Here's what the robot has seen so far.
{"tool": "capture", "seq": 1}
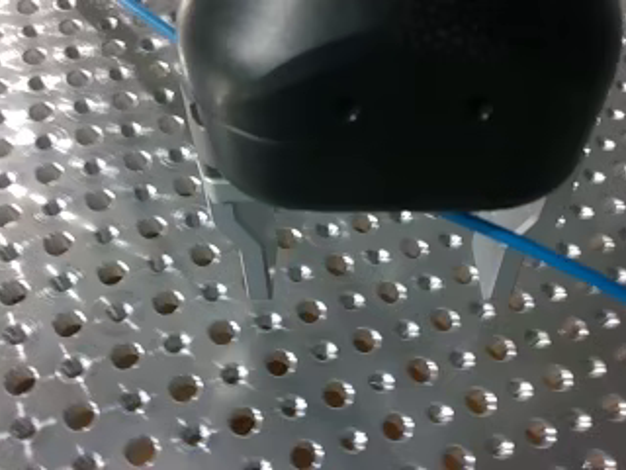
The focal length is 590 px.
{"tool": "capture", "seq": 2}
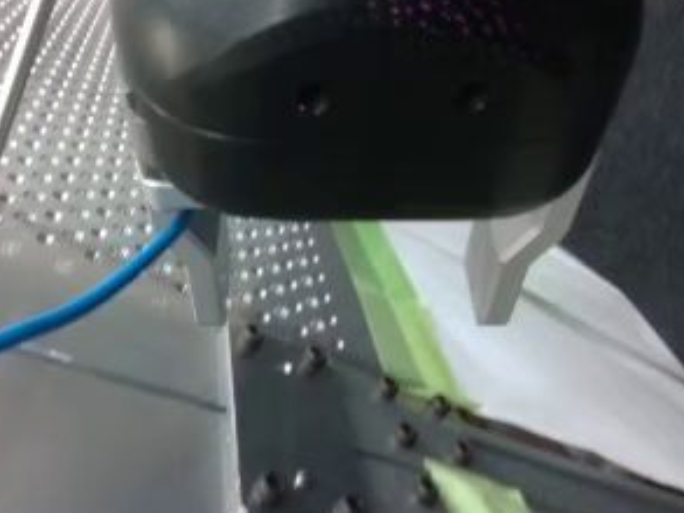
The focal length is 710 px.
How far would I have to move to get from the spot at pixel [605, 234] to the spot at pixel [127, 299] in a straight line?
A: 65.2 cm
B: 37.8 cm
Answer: A
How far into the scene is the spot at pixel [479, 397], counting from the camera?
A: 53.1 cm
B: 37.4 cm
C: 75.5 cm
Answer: B
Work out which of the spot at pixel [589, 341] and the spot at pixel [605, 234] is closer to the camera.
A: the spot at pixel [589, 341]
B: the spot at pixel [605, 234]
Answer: A
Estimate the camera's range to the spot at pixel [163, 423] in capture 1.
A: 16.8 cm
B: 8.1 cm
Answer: A
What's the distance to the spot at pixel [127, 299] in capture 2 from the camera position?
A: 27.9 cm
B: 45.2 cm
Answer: A
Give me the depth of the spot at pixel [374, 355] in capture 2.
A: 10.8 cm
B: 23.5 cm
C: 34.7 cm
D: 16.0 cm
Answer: C
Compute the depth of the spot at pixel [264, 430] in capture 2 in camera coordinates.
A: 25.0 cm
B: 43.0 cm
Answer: A
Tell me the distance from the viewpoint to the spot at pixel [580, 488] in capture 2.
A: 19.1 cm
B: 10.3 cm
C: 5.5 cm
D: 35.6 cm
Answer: D
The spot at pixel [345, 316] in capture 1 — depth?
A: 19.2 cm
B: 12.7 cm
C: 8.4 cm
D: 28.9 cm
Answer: A
